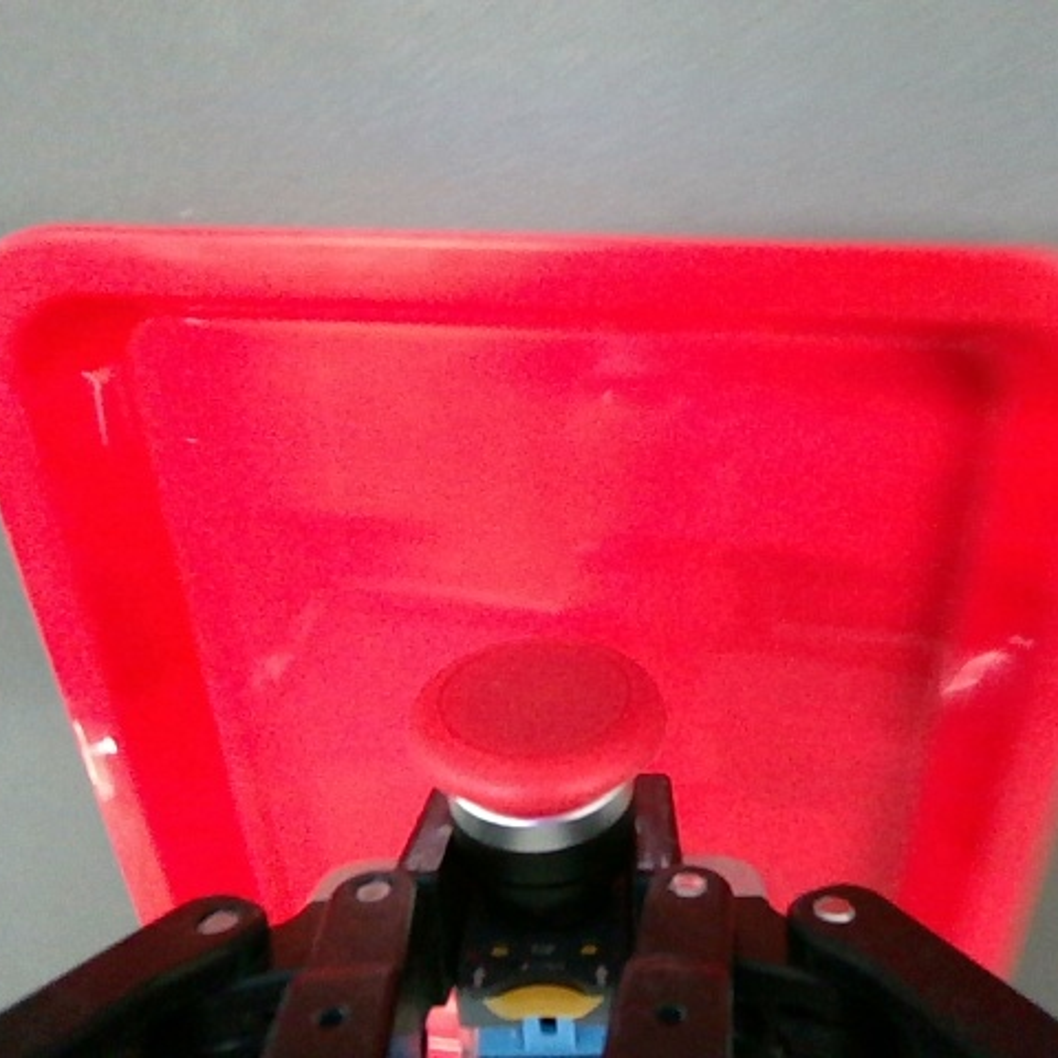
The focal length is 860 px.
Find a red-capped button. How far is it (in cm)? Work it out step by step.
Location: (536, 726)
Endpoints: (420, 747), (662, 707)
Size in the image = √((662 − 420)² + (747 − 707)²) = 245 px
True size ≈ 3.8 cm
Distance = focal length × true size ÷ size in the image = 860 × 3.8 ÷ 245 = 13.3 cm
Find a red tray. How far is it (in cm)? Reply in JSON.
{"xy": [845, 483], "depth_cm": 20.7}
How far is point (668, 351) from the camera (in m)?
0.199
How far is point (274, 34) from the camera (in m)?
0.181
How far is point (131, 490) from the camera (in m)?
0.229
